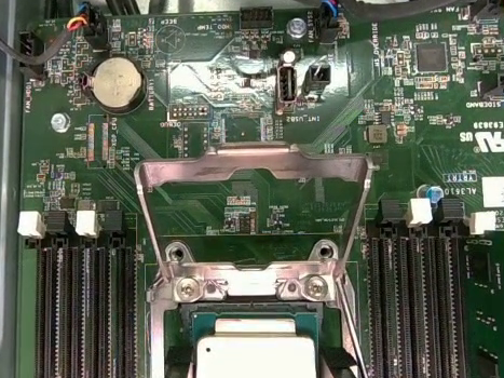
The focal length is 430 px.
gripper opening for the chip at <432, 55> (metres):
0.011
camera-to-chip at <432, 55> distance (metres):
0.166
